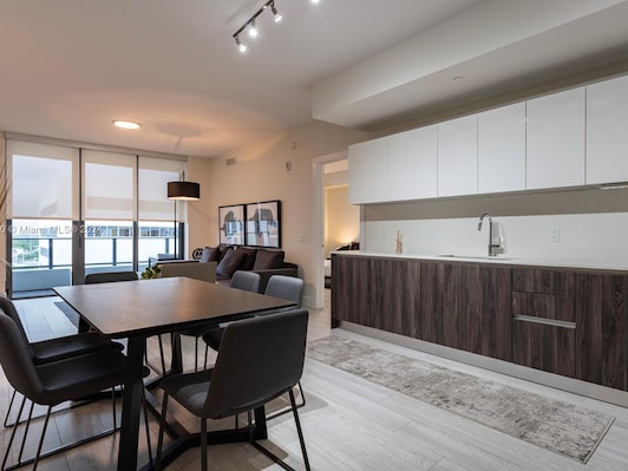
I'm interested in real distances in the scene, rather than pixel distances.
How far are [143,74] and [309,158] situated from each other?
2467 millimetres

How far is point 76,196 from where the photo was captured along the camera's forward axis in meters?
6.73

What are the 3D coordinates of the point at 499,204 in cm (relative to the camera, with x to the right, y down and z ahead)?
(176, -29, 339)

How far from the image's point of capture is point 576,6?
7.04 ft

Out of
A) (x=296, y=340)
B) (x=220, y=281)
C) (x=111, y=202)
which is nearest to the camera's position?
(x=296, y=340)

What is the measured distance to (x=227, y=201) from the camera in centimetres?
766

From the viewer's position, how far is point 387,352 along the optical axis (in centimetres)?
355

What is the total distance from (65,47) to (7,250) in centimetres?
444

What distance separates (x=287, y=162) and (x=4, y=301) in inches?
175

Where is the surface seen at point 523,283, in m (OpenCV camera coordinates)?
(1.63, 0.37, 2.78)

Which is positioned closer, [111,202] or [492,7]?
[492,7]

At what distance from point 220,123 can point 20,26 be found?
272 centimetres

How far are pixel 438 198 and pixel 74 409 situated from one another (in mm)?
3468

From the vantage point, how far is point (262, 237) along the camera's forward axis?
6.57 metres

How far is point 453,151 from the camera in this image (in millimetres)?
3407

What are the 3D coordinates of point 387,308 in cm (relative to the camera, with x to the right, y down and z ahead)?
(77, 76, 380)

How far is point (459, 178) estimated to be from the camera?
3.38 metres

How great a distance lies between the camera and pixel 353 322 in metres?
4.21

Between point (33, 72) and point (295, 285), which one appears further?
point (33, 72)

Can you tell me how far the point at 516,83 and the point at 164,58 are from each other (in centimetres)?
322

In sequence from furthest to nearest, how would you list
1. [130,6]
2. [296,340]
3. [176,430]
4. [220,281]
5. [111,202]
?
[111,202] > [220,281] > [130,6] > [176,430] > [296,340]

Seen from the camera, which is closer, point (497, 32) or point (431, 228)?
point (497, 32)

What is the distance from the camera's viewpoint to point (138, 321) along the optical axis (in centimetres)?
169
